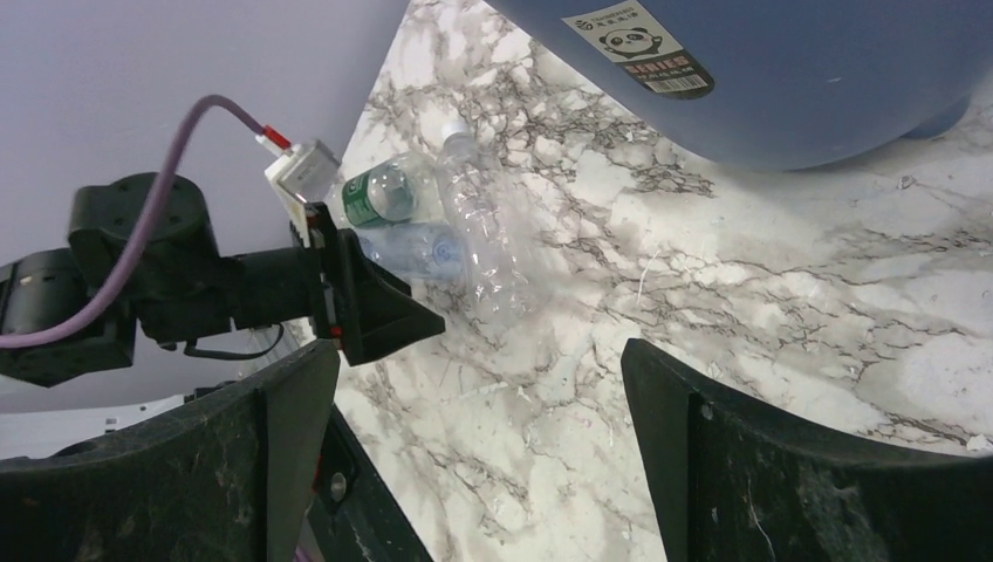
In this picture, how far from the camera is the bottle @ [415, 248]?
Around 50.5 centimetres.
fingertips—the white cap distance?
Around 44.8 centimetres.
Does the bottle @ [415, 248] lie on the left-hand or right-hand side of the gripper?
Left.
